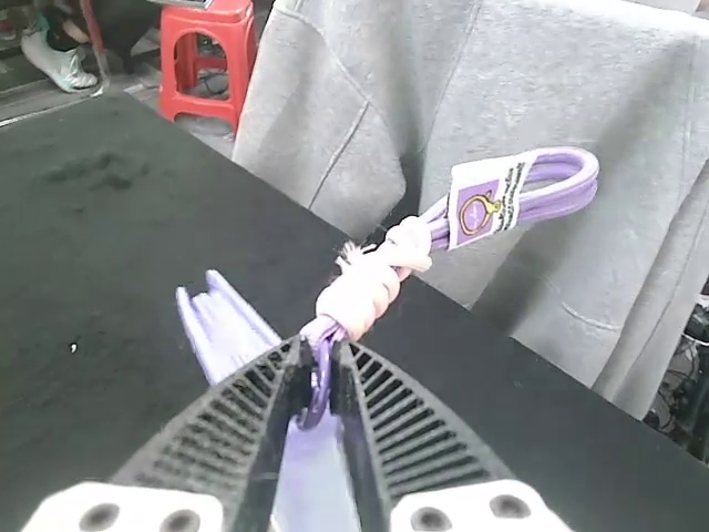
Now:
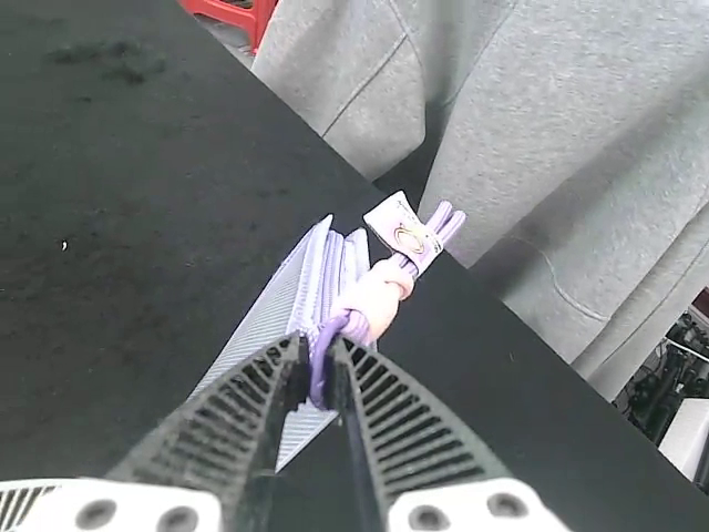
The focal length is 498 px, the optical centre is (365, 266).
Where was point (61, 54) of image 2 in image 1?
[54, 174]
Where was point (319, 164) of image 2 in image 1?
[306, 231]
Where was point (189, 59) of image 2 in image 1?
[173, 158]
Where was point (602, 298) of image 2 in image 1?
[610, 309]
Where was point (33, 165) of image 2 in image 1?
[38, 279]
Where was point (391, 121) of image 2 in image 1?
[369, 180]
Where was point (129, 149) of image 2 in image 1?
[125, 248]
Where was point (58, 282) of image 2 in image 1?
[70, 384]
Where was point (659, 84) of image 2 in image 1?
[610, 100]
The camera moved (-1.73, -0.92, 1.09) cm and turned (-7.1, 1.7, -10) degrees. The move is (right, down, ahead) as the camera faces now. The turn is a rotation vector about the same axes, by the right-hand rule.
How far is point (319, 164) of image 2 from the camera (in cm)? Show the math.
In image 1: (306, 231)
Lens distortion: small
With the camera's turn undone = (306, 231) rotated by (7.1, -1.7, 10) degrees = (302, 157)
Shift in x = 302 - 319 = -17 px
Pixels from centre = 302 - 365 = -63 px
Depth = (focal length * move right - pixels from centre * move ahead) / shift = (498 * (-1.73) - (-63) * 1.09) / (-17) = (-861.54 - (-68.67)) / (-17) = -792.87 / (-17) = 46.6 cm
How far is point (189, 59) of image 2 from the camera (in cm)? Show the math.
In image 1: (173, 158)
Lens distortion: small
With the camera's turn undone = (173, 158) rotated by (7.1, -1.7, 10) degrees = (176, 55)
Shift in x = 176 - 189 = -13 px
Pixels from centre = 176 - 365 = -189 px
Depth = (focal length * move right - pixels from centre * move ahead) / shift = (498 * (-1.73) - (-189) * 1.09) / (-13) = (-861.54 - (-206.01)) / (-13) = -655.53 / (-13) = 50.4 cm
